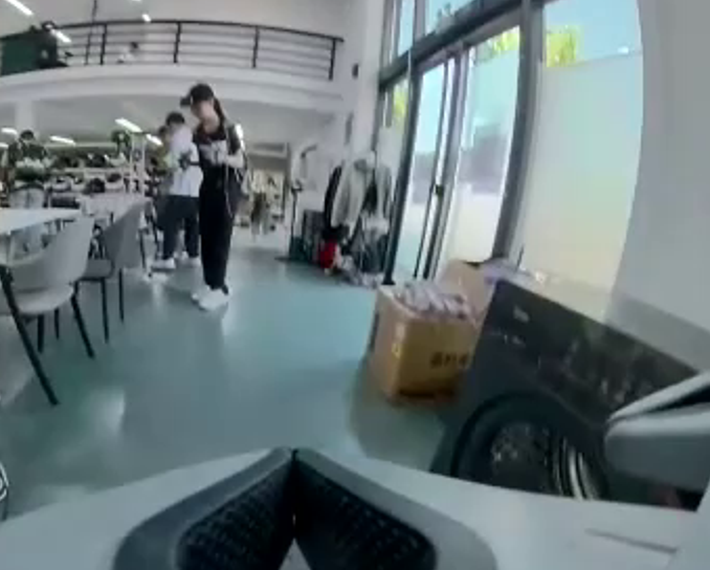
Q: How far is the machine seen at [574, 376] away from the cardboard box seen at [428, 342] in m? No need to be exact. Answer in JSON.
A: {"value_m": 1.1}
Q: In this picture, how far from the camera is the machine seen at [574, 376] in m? No need to be exact. Answer in JSON.
A: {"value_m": 0.5}
Q: Order the surface at [401, 179] and the cardboard box seen at [428, 342] by distance to the camera: which is closest? Answer in JSON.
A: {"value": "cardboard box seen at [428, 342]"}
Q: what is distance of the surface at [340, 298] to the camera
Report lengths in m. No need to be exact. Answer in JSON.
A: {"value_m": 3.2}
Q: is the surface at [59, 93] further away than 2.4 meters from cam
Answer in JSON.
A: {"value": true}
Q: does the surface at [21, 493] sit further than 0.27 meters away from the lens
Answer in JSON.
A: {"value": true}
